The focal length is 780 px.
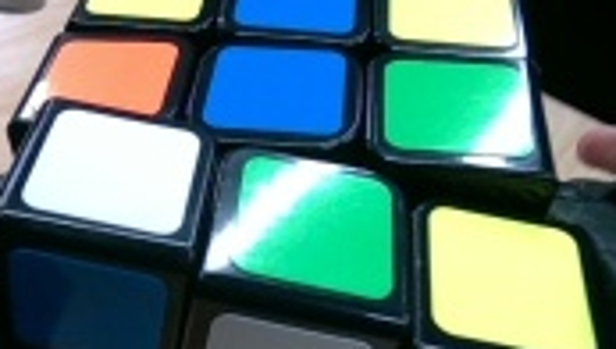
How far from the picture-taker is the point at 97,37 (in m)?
0.094

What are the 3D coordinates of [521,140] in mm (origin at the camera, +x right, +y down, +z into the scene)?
(23, -4, 92)

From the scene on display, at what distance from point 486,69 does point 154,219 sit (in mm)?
46

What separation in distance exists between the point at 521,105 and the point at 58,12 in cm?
41.7

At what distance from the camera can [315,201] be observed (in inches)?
3.20

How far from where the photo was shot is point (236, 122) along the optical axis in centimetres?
8.7

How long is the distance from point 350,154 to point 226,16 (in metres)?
0.025

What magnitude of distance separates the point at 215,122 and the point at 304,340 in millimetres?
27

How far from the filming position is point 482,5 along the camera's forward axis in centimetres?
10.7

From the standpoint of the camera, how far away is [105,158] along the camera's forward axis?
0.257 ft

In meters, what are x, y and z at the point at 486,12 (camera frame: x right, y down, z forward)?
(0.022, -0.021, 0.105)

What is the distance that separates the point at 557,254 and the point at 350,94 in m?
0.028

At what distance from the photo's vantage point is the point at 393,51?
0.321ft

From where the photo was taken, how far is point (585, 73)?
117.5 cm

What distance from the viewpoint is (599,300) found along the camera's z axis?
8.3 cm

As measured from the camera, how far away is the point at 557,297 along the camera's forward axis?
81mm

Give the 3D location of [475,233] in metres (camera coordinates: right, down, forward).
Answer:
(0.017, 0.006, 0.084)
